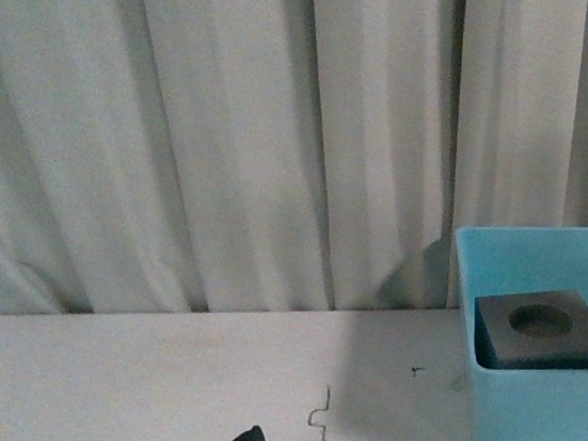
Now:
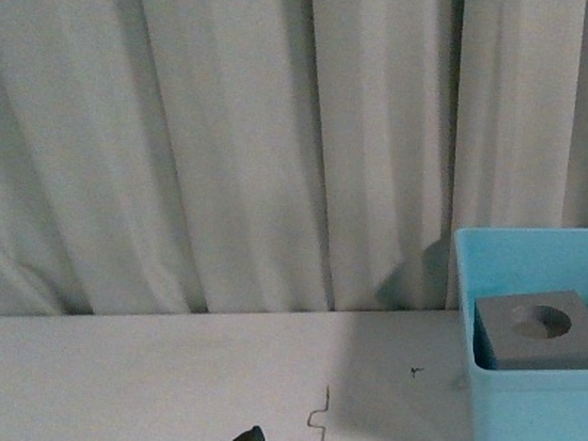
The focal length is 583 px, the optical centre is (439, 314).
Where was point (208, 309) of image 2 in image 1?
[209, 308]
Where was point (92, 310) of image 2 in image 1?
[92, 309]
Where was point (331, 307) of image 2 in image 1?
[331, 306]
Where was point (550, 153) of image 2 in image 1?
[551, 153]
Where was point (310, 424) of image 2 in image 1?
[311, 423]
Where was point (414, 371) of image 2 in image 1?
[414, 370]
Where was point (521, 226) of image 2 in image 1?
[522, 226]
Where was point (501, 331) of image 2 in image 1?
[502, 330]
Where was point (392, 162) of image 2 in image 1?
[393, 161]
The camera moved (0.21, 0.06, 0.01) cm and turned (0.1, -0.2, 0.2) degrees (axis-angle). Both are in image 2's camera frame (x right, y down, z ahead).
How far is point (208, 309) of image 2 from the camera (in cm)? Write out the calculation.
Match in image 1: (209, 308)
Lens distortion: small
Without the rotation = (209, 308) rotated by (-0.1, 0.2, -0.2) degrees = (211, 310)
Shift in x = 211 - 208 = 3 px, too small to triangulate
Depth ≈ 62.7 cm
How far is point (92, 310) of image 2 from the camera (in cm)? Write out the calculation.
Match in image 1: (92, 309)
Lens distortion: small
Without the rotation = (92, 309) rotated by (-0.1, 0.2, -0.2) degrees = (95, 311)
Shift in x = 95 - 92 = 3 px, too small to triangulate
Depth ≈ 61.3 cm
